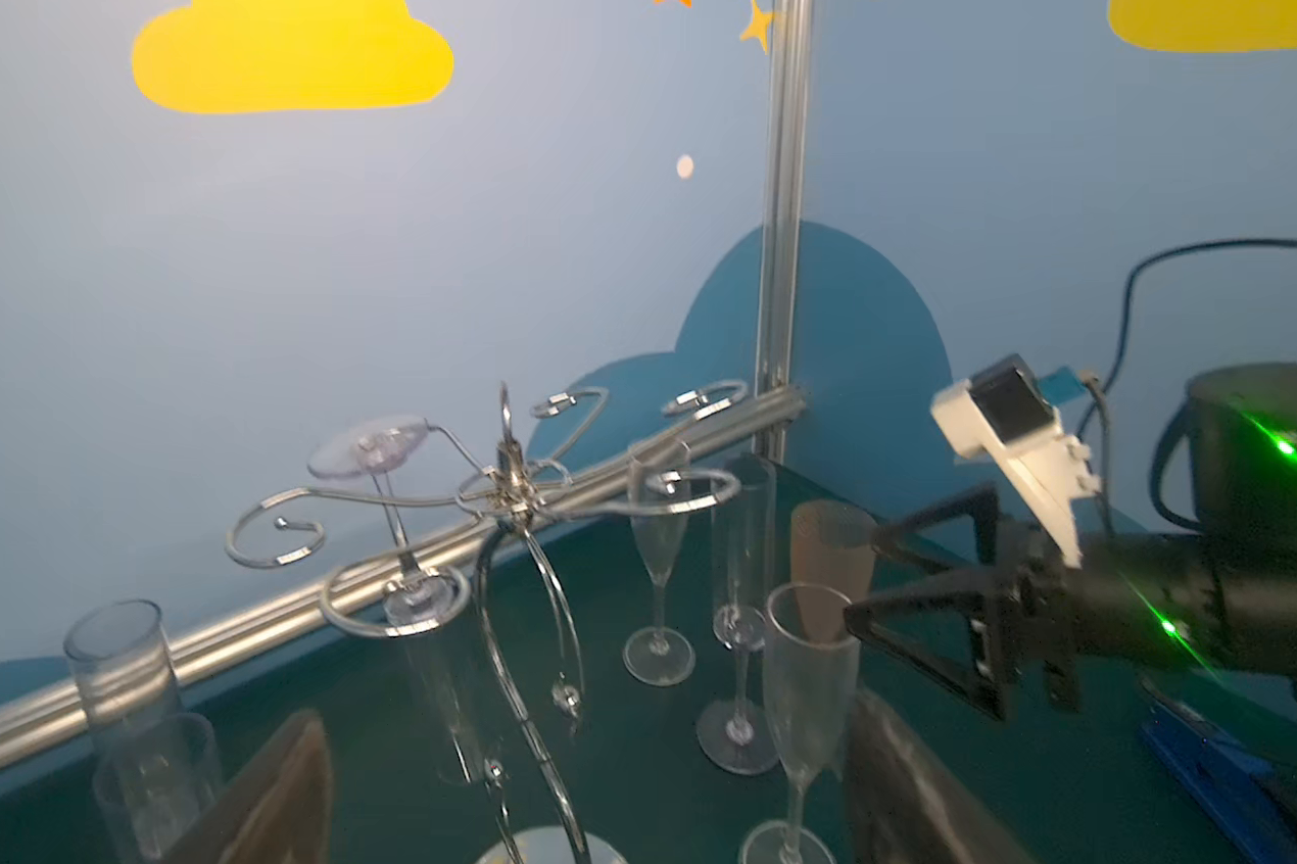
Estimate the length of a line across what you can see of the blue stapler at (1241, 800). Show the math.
Actual size ≈ 5.5 cm
Edges: (1219, 826), (1273, 765)
Size in pixels = √((1273 − 1219)² + (826 − 765)²) = 81 px
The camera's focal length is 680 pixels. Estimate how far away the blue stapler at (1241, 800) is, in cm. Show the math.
Depth = focal length × actual size ÷ size in pixels = 680 × 5.5 ÷ 81 = 46.2 cm
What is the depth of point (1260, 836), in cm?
46.5
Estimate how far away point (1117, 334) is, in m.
0.665
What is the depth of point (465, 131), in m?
0.659
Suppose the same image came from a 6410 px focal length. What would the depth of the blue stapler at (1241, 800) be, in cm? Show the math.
Depth = focal length × actual size ÷ size in pixels = 6410 × 5.5 ÷ 81 = 435.2 cm
